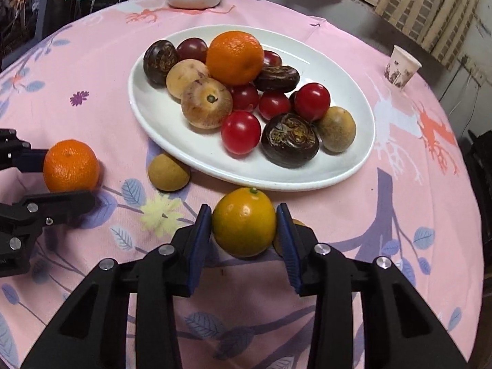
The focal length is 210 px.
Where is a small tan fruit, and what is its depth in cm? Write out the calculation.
Location: (168, 171)
Edges: (150, 163), (185, 186)
Size in the image = √((185 − 150)² + (186 − 163)²) = 42 px
Real size ≈ 2.8 cm
Distance = focal length × real size ÷ size in the image = 210 × 2.8 ÷ 42 = 14.0 cm
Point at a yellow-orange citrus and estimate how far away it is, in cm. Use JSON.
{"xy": [243, 223], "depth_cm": 10.5}
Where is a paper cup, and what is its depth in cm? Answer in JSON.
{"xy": [402, 69], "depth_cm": 30.8}
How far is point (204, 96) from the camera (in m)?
0.15
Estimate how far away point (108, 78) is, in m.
0.20
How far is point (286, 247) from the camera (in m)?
0.09
